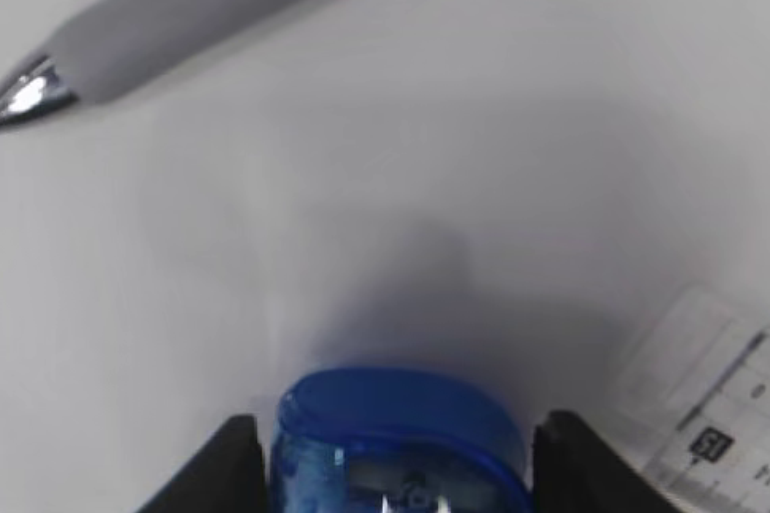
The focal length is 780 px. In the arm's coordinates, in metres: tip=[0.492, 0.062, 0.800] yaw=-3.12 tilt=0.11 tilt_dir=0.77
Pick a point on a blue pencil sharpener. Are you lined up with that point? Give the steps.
Blue pencil sharpener: at (402, 501)
Spot straight below the gripper: (396, 437)
Offset right in the picture ≈ 0.002 m
Offset up in the picture ≈ 0.000 m
Picture right, in the arm's axes = (cos(yaw), sin(yaw)) = (cos(-3.12), sin(-3.12)) = (-1.000, -0.022)
Picture up, in the arm's axes = (-sin(yaw), cos(yaw)) = (0.022, -1.000)
Move = offset right × picture right + offset up × picture up = 0.002 × (-1.000, -0.022) + 0.000 × (0.022, -1.000) = (-0.002, 0.000) m
New position = tip + move = (0.492, 0.062) + (-0.002, 0.000) = (0.490, 0.062) m
Length of the move = √((-0.002)² + 0.000²) = 0.002 m
Lined up (within 0.02 m)? 0.002 < 0.02, so yes
